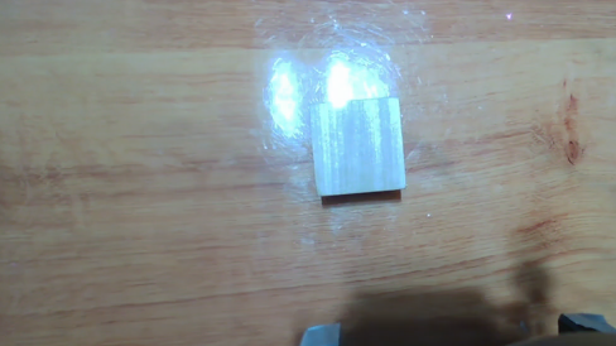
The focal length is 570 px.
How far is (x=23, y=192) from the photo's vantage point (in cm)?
44.1

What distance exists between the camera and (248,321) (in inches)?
16.79

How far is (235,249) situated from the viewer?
428 mm

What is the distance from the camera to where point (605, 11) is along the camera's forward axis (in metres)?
0.412

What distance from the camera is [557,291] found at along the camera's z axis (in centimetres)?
41.0

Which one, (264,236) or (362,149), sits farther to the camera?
(264,236)

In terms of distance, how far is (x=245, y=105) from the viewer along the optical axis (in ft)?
1.410

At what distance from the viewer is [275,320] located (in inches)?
16.73

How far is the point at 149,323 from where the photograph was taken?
432 mm

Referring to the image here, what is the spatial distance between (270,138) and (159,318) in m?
0.158

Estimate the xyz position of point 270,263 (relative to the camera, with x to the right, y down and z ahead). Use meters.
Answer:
(-0.028, 0.067, 0.426)

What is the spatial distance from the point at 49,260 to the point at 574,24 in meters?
0.425

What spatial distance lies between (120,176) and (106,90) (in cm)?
6.4

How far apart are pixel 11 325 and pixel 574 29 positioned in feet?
1.542

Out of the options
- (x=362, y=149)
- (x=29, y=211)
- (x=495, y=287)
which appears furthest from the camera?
(x=29, y=211)

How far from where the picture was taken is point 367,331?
16.51 inches

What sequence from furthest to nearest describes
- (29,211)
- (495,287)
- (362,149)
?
(29,211)
(495,287)
(362,149)

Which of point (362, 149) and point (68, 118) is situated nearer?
point (362, 149)

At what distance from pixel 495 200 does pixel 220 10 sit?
0.246 m

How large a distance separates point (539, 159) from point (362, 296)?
165mm

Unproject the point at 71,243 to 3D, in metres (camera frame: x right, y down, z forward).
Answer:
(-0.175, 0.052, 0.437)

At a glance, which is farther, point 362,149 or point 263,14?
point 263,14

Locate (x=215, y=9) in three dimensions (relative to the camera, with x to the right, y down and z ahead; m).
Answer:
(-0.068, -0.120, 0.432)
